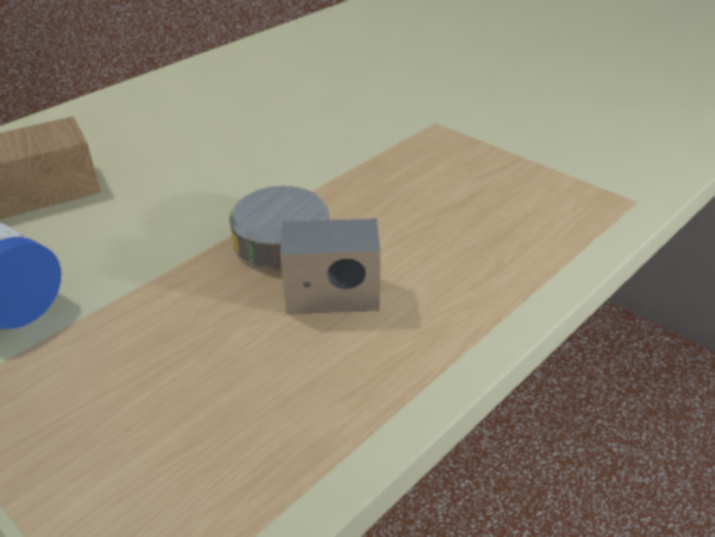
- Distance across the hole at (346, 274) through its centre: 3.0 cm
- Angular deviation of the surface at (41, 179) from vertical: 0 deg
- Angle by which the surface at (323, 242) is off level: 0 deg
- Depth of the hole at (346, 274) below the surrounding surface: 3.3 cm
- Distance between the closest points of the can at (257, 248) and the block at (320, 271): 1.1 cm
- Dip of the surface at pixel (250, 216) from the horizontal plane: 0 deg
